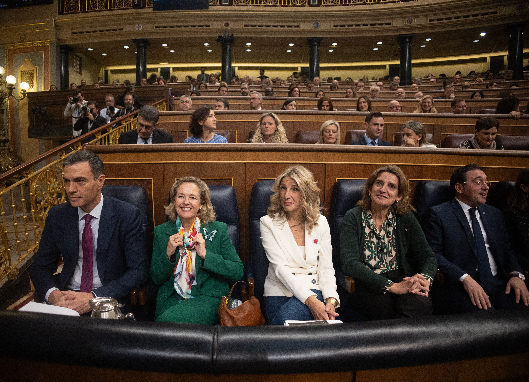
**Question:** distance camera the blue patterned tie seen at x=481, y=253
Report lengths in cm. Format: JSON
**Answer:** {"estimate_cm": 205.4}

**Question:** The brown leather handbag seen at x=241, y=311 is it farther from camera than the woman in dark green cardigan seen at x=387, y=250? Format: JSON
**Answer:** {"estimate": false}

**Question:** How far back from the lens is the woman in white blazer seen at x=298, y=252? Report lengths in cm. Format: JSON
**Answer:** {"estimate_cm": 198.0}

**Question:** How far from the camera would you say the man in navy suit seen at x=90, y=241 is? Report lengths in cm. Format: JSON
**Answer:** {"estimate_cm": 187.0}

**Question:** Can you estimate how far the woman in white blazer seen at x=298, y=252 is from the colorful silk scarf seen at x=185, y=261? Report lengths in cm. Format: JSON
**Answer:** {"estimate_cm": 61.5}

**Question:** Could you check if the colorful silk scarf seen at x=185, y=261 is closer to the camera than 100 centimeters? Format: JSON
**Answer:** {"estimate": false}

